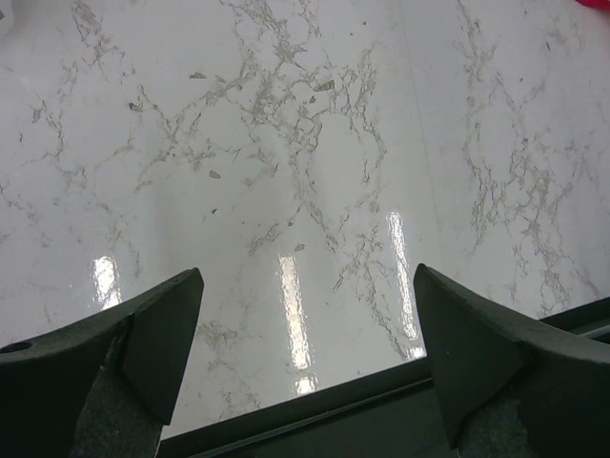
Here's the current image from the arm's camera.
What's the distance between the spot at pixel (430,357) and the spot at pixel (592,125), in millimeters? Leave out the unit.
575
Which is closer: the spot at pixel (430,357), the spot at pixel (252,98)?
spot at pixel (430,357)
Straight-line distance, the spot at pixel (380,107) to the spot at pixel (189,150), in millimeters? Leave out the unit.
209
Am I right that the spot at pixel (189,150) is closer to the camera than the spot at pixel (380,107), or not? (Y/N)
Y
I'd like the distance from the camera to the spot at pixel (592,125). (in millimeters) Leave out the unit.
531
What distance is the spot at pixel (305,293) from the camera at, in millimeters? Leave out the unit.
361
